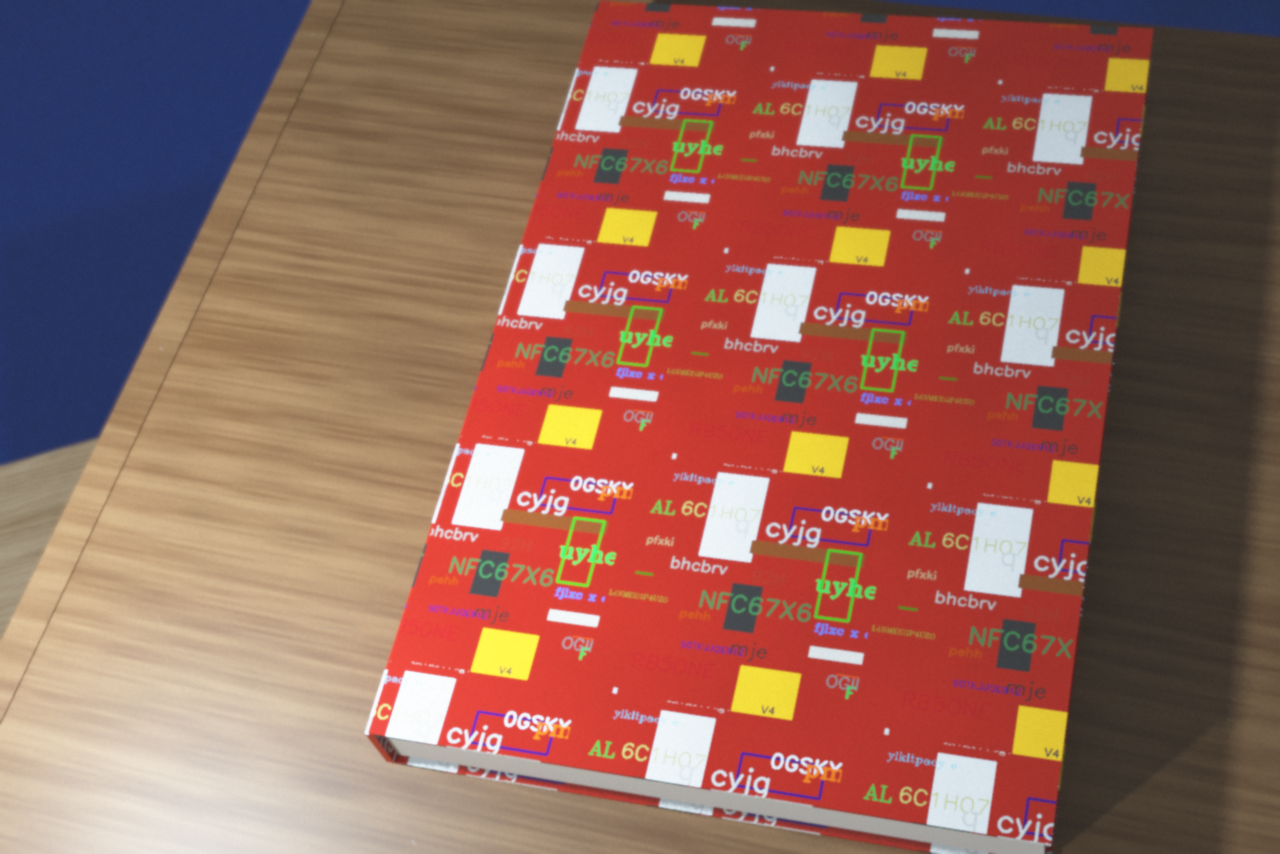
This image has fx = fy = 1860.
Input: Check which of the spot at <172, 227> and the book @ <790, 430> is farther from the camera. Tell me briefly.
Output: It would be the spot at <172, 227>.
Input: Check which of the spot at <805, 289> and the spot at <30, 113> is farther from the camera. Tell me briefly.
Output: It would be the spot at <30, 113>.
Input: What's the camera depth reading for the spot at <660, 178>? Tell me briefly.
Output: Approximately 48.4 cm.
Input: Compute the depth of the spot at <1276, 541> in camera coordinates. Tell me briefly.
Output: 42.2 cm or so.
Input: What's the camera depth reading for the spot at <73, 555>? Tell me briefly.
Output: The camera is 47.6 cm from the spot at <73, 555>.
